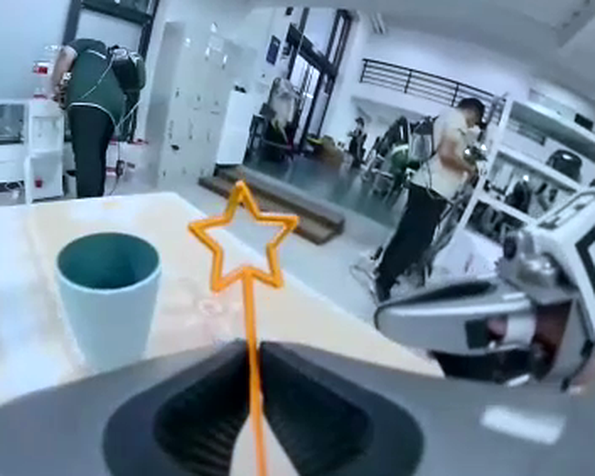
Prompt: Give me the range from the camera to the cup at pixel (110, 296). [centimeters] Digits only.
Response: 13

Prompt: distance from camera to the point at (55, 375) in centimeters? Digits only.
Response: 15

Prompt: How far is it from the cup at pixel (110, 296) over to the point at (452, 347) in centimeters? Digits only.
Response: 22

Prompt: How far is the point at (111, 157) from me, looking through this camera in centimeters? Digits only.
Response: 199

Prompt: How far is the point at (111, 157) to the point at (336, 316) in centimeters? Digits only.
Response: 262

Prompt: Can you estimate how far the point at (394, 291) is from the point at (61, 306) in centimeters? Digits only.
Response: 232

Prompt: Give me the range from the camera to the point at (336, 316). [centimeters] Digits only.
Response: 37

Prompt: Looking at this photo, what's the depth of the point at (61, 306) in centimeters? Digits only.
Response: 21

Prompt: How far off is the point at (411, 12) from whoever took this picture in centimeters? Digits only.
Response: 202

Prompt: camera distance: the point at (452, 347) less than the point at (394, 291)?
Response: Yep.

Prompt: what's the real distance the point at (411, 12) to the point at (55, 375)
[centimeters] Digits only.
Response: 340

